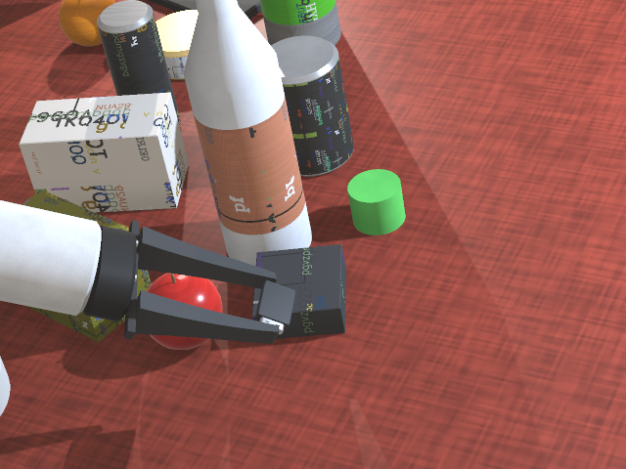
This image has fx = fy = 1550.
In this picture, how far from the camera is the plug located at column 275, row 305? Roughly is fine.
1.1 m
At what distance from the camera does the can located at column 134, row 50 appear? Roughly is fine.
1.4 m
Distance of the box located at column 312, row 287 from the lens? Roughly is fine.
1.3 m
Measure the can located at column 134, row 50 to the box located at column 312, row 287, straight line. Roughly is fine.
0.3 m
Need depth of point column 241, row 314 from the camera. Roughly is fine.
1.3 m
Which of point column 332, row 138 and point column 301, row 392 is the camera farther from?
point column 332, row 138
